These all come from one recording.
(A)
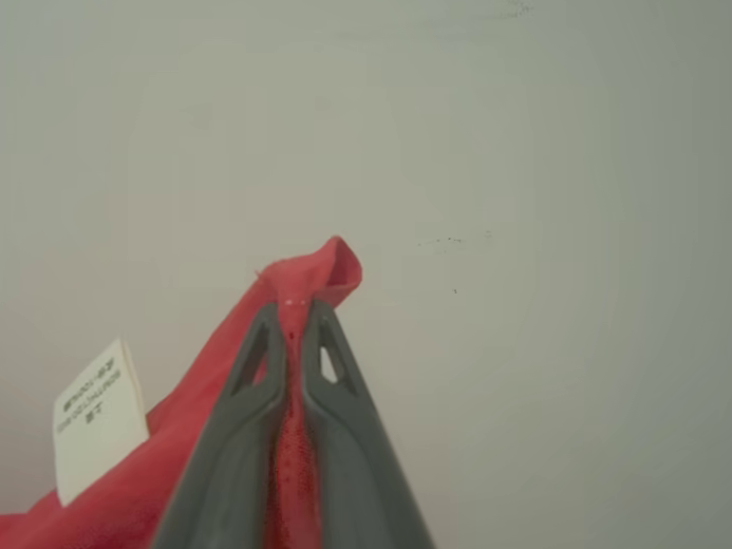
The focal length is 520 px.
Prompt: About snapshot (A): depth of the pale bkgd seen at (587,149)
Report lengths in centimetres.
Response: 31.8 cm

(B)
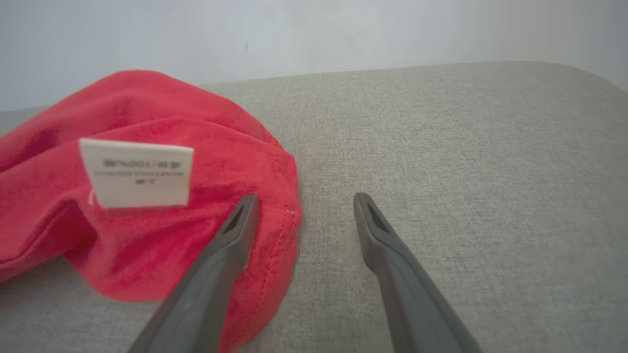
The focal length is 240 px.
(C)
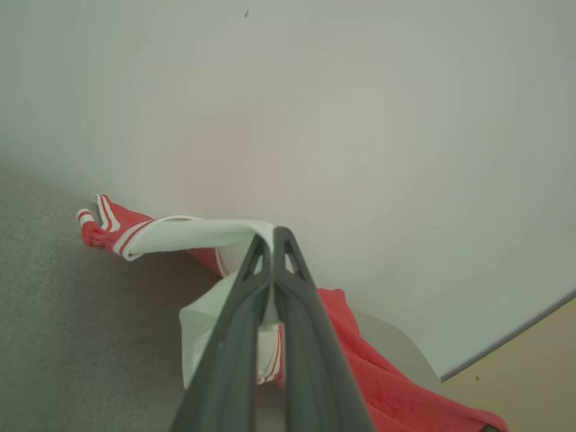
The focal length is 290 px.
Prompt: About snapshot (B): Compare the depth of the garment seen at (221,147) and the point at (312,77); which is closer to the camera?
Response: The garment seen at (221,147)

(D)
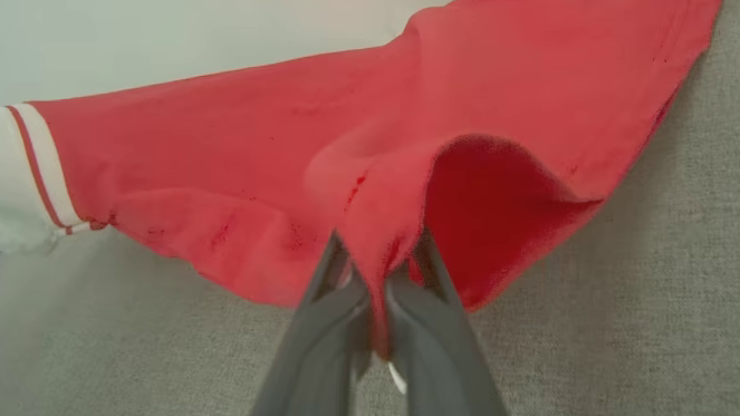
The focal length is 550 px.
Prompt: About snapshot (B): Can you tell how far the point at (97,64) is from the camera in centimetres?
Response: 44.3 cm

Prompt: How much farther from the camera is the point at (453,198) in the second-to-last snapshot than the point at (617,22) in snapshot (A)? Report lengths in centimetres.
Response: 31.4 cm

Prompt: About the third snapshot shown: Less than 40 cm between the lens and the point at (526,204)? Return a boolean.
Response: False

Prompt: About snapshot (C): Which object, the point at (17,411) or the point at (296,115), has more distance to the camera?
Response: The point at (296,115)

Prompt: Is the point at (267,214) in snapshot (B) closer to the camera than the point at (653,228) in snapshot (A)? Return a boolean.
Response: True

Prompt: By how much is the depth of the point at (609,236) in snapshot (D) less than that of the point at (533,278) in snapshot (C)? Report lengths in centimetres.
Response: 65.6 cm

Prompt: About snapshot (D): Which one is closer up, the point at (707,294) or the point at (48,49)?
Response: The point at (707,294)

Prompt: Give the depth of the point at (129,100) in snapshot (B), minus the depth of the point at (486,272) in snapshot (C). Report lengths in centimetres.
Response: -69.6 cm

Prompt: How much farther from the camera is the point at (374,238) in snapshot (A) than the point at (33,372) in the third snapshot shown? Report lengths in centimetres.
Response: 18.5 cm

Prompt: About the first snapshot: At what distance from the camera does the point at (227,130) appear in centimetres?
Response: 33.9 cm

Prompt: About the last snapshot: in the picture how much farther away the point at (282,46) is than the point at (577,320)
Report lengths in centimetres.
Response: 39.3 cm

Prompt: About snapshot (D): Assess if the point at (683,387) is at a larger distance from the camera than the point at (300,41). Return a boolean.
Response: False

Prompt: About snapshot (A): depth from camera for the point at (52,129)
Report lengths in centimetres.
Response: 34.6 cm

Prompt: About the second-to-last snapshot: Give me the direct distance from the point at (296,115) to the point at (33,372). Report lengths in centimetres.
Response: 40.4 cm

